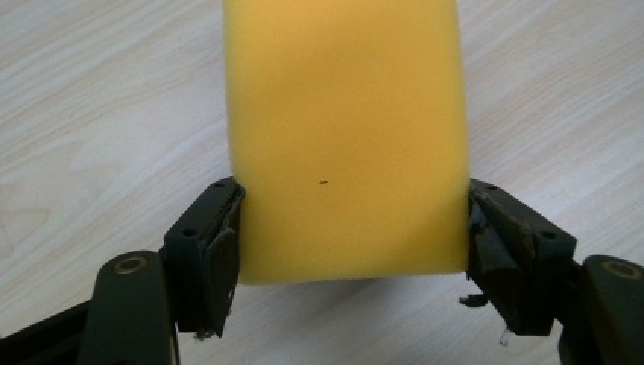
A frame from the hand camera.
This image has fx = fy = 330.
(1) what's the real distance point x=164, y=98 to point x=301, y=149
Give it in m. Leave out the unit.
Solution: 0.109
(2) Range to point x=307, y=227? Give it in m. Leave out the unit.
Solution: 0.092
(3) How do point x=164, y=98 and point x=243, y=22 compare, which is closer to the camera?
Solution: point x=243, y=22
(4) Estimate the real-world distance between point x=243, y=22 and point x=155, y=75. Give it in m. Leave out the unit.
Solution: 0.096
(5) Is point x=419, y=222 less than 0.04 m away from where the picture was taken? Reply YES or NO.
Solution: NO
(6) Along the camera's depth axis, how much farther is point x=155, y=75 than point x=301, y=149? Give it in m. Leave out the unit.
Solution: 0.074
(7) Is point x=421, y=46 more distant from the camera than 0.049 m? Reply YES or NO.
Solution: YES
(8) What distance is there between point x=307, y=227 and point x=419, y=222? Give it in m. Leave out the unit.
Solution: 0.031
